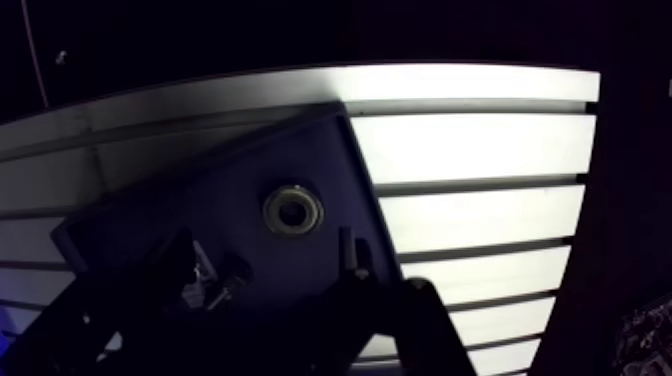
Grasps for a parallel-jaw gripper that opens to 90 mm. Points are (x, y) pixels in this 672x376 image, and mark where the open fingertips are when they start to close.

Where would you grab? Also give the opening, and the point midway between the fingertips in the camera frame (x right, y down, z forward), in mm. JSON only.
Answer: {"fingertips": [[248, 197], [341, 214]], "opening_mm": 55, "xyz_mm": [-22, 5, 221]}

